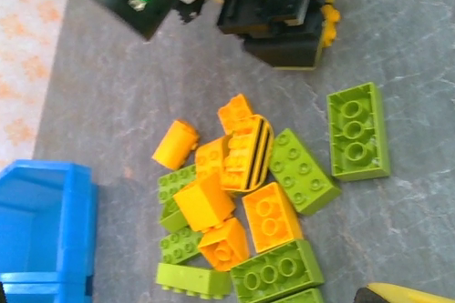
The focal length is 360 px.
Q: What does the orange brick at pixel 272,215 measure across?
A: 3.6cm
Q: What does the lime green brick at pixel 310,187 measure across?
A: 3.2cm
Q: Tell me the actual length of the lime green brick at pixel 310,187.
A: 6.2cm
